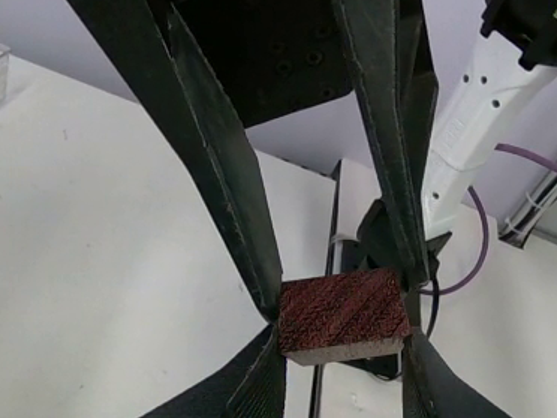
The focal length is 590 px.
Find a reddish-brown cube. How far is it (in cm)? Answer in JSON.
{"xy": [340, 318], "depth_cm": 13.6}
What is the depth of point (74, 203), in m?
0.614
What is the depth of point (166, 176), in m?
0.710
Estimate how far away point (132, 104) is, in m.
0.784
